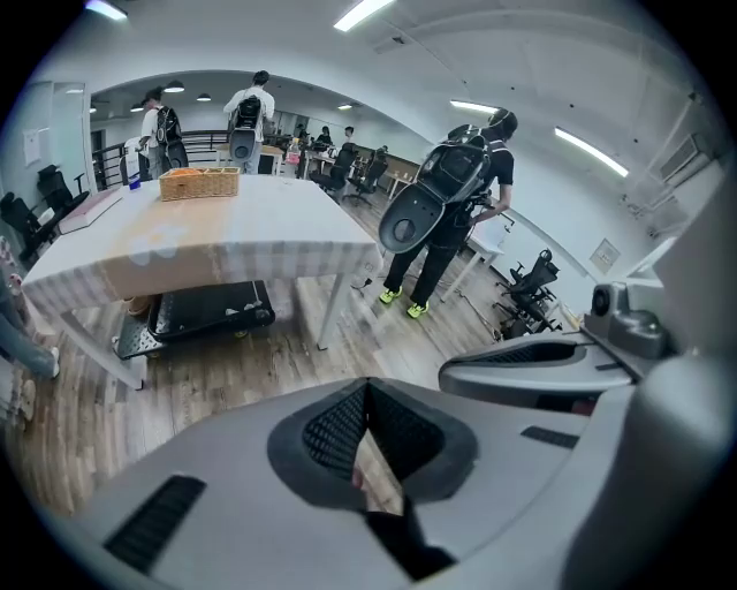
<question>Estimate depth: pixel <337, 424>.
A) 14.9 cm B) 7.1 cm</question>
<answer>B</answer>
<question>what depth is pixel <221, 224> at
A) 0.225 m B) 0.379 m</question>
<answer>B</answer>
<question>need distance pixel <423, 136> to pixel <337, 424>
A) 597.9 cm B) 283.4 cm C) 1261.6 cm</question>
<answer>A</answer>
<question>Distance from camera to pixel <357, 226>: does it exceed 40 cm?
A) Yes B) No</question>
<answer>A</answer>
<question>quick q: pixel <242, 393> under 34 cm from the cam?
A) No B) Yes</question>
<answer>A</answer>
